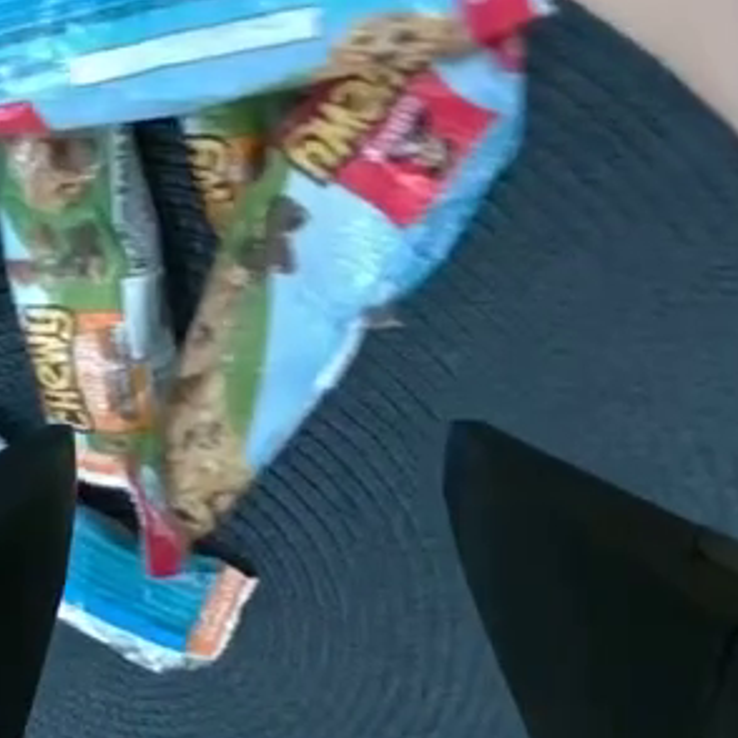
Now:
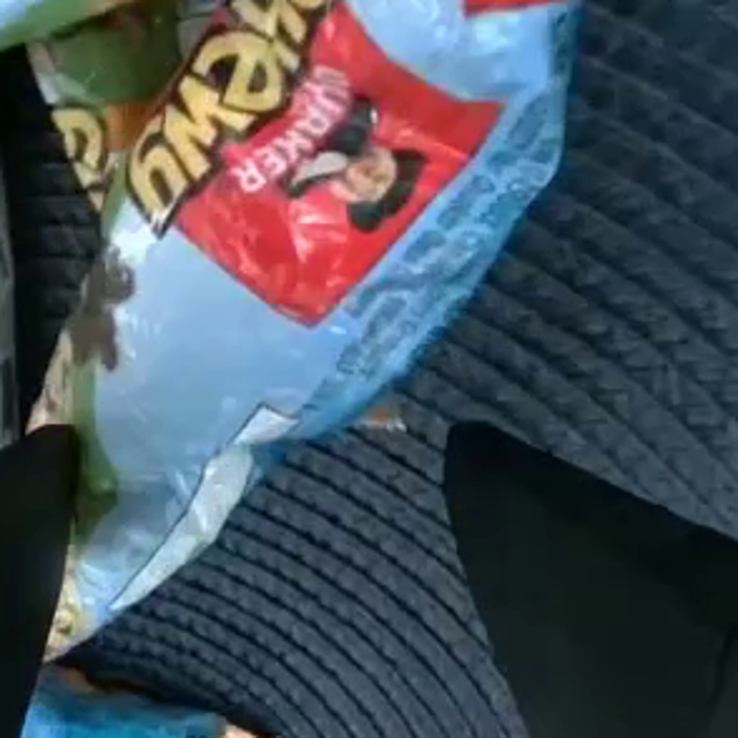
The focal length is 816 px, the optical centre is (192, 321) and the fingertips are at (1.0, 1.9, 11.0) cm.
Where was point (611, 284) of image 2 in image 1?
[496, 222]
